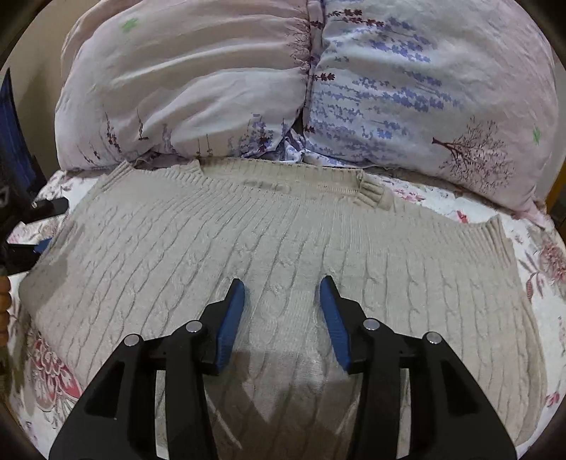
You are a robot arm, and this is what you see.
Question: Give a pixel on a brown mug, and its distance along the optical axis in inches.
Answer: not found

Question: Can the camera see the pillows right now?
Answer: yes

Question: Which sits further from the lens, the spot at (x=418, y=229) or the spot at (x=420, y=365)?
Answer: the spot at (x=418, y=229)

